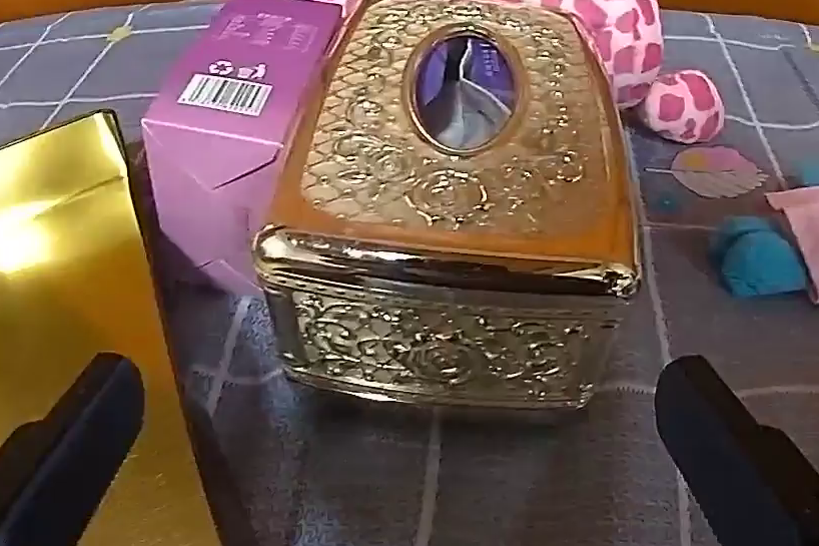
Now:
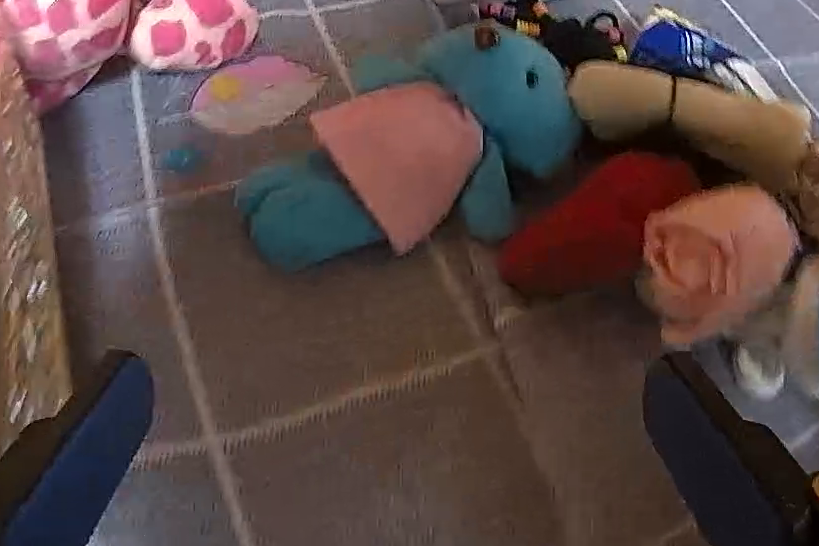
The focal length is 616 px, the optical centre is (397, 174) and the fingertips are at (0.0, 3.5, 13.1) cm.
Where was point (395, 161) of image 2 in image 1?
out of view
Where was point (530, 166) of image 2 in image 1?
out of view
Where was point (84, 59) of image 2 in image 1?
[621, 100]
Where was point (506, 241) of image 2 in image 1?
out of view
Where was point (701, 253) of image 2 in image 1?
out of view
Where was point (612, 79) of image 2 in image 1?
out of view
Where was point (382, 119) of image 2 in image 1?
out of view
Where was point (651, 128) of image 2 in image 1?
out of view
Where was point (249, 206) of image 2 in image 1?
[726, 240]
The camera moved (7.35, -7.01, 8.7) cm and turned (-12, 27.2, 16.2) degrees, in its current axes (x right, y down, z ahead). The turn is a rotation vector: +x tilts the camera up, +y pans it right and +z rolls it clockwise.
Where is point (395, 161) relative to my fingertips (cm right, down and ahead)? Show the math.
In image 1: out of view, so can't triangulate
Estimated depth ≈ 24.2 cm
Right of the camera = (x − centre x) × depth ÷ focal length = (395 − 397) × 24.2 ÷ 616 = -0.1 cm
Down from the camera = (y − centre y) × depth ÷ focal length = (161 − 174) × 24.2 ÷ 616 = -0.5 cm
Offset = (right, down, depth) − fingertips = (-0.1, -0.5, 24.2) − (0.0, 3.5, 13.1) = (-0.1, -4.0, 11.1) cm
Is that point where the fingertips would close? no
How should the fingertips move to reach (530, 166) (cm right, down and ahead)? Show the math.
In image 1: out of view, so can't triangulate
Estimated depth ≈ 25.8 cm
Right of the camera = (x − centre x) × depth ÷ focal length = (530 − 397) × 25.8 ÷ 616 = 5.6 cm
Down from the camera = (y − centre y) × depth ÷ focal length = (166 − 174) × 25.8 ÷ 616 = -0.3 cm
Offset = (right, down, depth) − fingertips = (5.6, -0.3, 25.8) − (0.0, 3.5, 13.1) = (5.6, -3.8, 12.7) cm
Is that point where the fingertips would close? no
